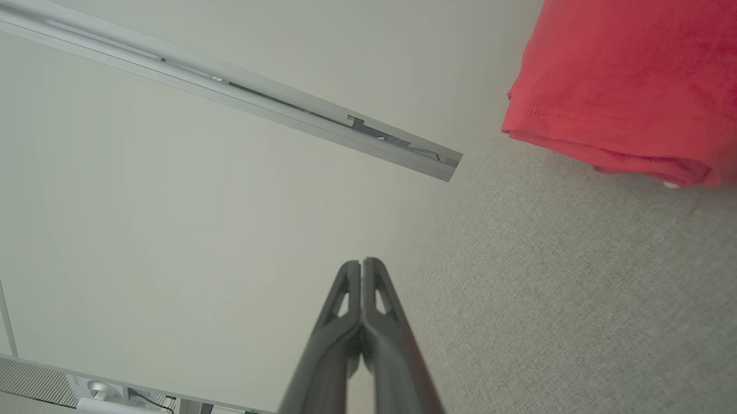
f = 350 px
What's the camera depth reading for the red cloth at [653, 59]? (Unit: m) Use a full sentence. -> The camera is separated from the red cloth at [653, 59] by 0.176 m.
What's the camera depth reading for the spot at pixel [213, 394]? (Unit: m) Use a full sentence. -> The camera is separated from the spot at pixel [213, 394] by 1.026 m.
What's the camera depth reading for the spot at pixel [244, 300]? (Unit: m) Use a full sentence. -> The camera is separated from the spot at pixel [244, 300] by 0.886 m.
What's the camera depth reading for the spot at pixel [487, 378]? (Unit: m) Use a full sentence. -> The camera is separated from the spot at pixel [487, 378] by 0.245 m.
